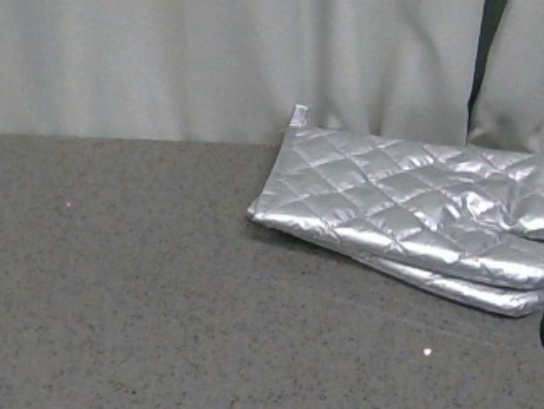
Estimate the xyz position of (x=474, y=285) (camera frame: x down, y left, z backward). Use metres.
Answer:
(0.060, -0.148, -0.517)

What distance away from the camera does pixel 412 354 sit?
0.464m

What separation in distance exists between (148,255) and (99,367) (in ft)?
0.383

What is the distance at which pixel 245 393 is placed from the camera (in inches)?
16.46

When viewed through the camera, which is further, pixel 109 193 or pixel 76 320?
pixel 109 193

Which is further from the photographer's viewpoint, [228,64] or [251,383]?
[228,64]

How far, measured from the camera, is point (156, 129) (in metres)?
0.673

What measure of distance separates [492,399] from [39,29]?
486 mm

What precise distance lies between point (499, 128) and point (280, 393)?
1.312 ft

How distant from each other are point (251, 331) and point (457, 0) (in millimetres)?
355

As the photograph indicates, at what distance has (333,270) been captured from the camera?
52.5 centimetres

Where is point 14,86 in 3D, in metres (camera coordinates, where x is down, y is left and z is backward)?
(-0.117, 0.255, -0.635)

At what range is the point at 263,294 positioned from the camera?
49.5 centimetres

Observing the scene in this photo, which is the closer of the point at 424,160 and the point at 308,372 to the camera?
the point at 308,372

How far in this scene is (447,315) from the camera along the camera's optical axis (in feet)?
1.640

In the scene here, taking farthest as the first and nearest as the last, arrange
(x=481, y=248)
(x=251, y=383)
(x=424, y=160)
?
1. (x=424, y=160)
2. (x=481, y=248)
3. (x=251, y=383)

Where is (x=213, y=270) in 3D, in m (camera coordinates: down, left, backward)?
(0.050, 0.045, -0.509)

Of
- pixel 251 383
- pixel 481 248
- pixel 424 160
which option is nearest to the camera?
pixel 251 383

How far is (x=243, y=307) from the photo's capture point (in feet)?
1.576

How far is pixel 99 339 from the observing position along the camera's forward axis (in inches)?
17.31

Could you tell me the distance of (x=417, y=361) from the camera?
1.504 feet

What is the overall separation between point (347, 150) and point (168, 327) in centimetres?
26.1

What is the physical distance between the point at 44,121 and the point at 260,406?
0.393 metres
